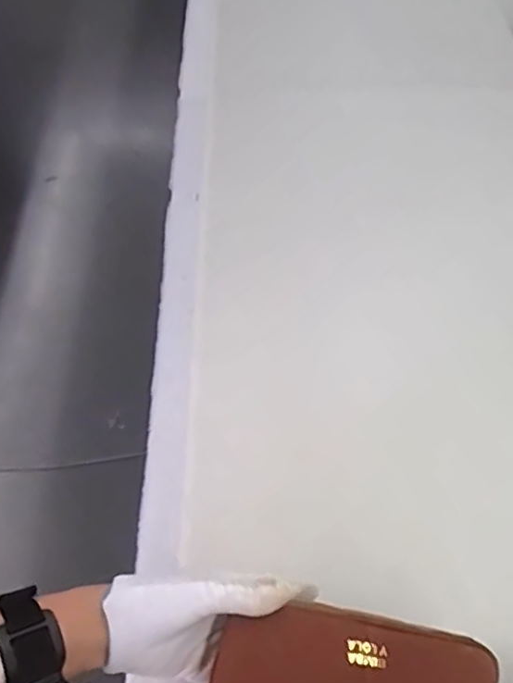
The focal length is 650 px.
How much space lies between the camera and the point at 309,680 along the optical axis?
397 millimetres

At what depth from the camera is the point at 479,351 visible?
0.730 meters

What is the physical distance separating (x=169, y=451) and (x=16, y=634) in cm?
26.2

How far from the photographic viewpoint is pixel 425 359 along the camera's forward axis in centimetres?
73.6

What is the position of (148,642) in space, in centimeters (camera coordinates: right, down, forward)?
(-7.0, 19.8, 41.1)

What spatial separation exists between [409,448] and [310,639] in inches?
14.23

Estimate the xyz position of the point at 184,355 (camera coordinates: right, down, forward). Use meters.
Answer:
(-0.072, 0.017, 0.676)

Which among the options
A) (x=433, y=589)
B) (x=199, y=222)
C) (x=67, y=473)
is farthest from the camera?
(x=67, y=473)

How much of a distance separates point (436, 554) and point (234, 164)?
1.728ft

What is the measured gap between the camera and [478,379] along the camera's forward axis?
728 millimetres

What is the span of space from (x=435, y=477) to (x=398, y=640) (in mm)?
332

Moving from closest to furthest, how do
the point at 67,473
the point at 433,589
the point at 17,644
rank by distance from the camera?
the point at 17,644 → the point at 433,589 → the point at 67,473

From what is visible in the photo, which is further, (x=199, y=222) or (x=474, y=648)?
(x=199, y=222)

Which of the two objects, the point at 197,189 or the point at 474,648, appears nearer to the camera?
the point at 474,648

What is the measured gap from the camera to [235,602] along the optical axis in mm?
405

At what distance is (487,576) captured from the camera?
68.3 cm

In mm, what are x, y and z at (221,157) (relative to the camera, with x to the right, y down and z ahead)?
(-41, -224, 845)

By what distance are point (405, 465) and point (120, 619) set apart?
413 mm

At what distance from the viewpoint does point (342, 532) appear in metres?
0.706

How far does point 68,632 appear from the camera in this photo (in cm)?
39.4

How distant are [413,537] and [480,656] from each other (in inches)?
11.92

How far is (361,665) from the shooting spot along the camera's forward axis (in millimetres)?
401

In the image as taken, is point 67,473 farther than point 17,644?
Yes
